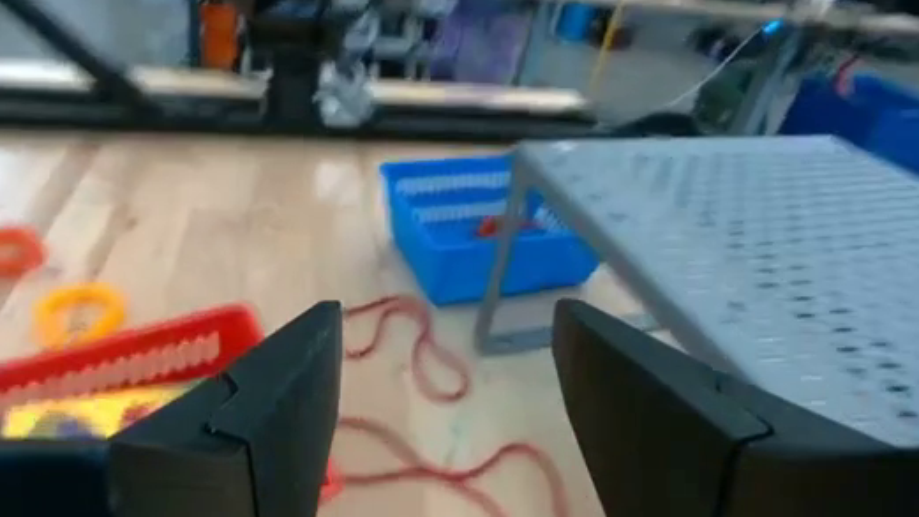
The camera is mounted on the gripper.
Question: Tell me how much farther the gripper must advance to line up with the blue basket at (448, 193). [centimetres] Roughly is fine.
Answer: 34

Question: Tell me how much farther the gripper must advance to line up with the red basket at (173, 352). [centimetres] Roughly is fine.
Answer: 13

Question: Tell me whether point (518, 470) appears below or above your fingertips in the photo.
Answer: below

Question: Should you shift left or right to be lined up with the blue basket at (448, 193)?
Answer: right

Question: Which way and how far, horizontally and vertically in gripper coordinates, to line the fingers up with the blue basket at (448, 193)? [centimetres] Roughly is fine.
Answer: 3 to the right / 8 down

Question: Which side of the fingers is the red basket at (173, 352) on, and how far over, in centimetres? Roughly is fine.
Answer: 11 to the left

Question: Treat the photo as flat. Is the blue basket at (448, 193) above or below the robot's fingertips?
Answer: above

